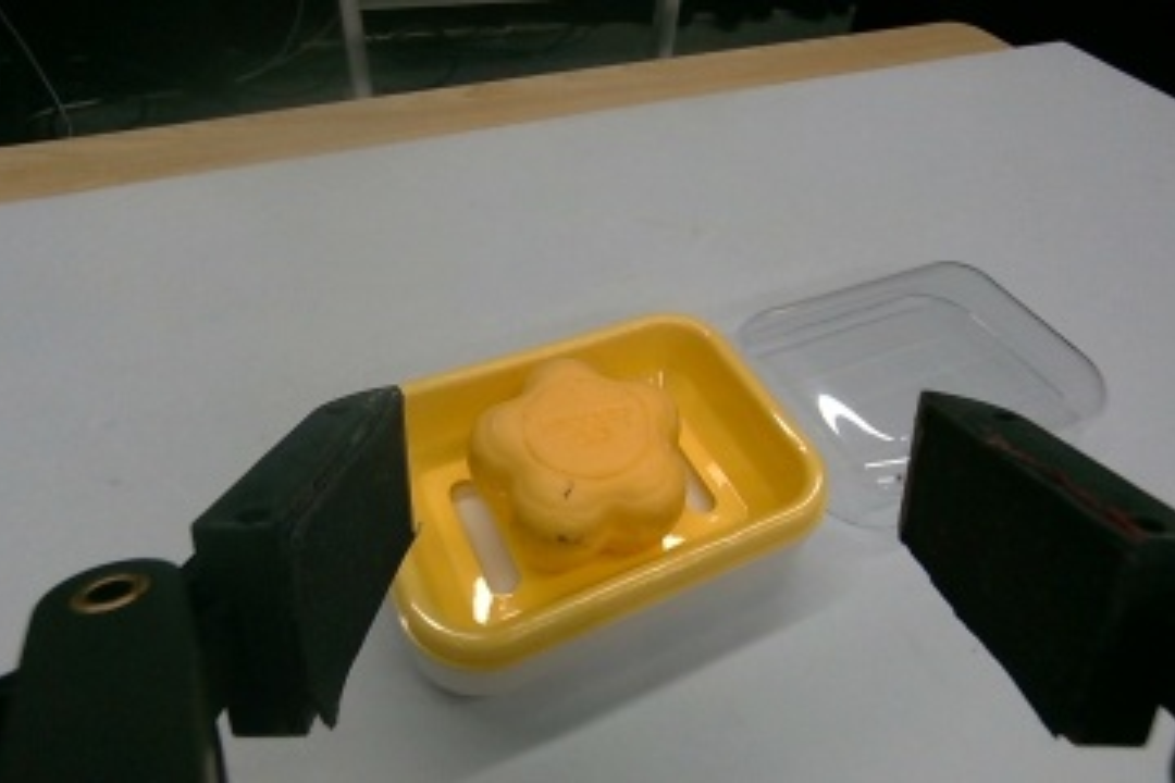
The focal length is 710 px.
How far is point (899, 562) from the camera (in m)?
0.236
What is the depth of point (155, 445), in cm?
24.1
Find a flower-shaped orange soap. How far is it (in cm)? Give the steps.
Position in the image: (582, 458)
Opposite edges: (474, 484), (678, 436)
Size in pixels = sqrt((678 - 474)**2 + (484 - 436)**2) = 210 px
Actual size ~ 6.1 cm
Distance from the camera = focal length * actual size / size in pixels = 710 * 6.1 / 210 = 20.6 cm
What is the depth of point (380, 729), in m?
0.189
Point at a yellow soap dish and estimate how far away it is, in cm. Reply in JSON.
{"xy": [762, 442], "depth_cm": 23.0}
